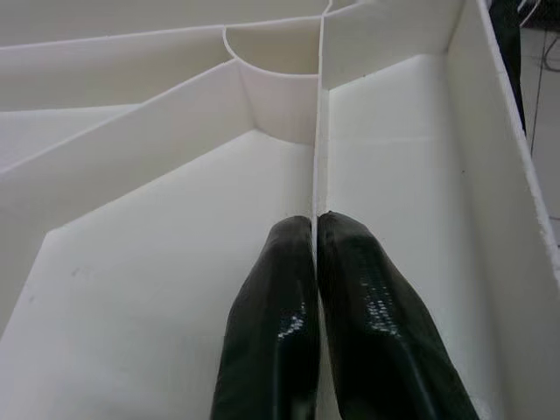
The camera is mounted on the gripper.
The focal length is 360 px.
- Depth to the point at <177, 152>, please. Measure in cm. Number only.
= 15.7
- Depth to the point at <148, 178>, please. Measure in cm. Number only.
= 16.1
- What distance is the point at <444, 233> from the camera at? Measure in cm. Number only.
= 11.4
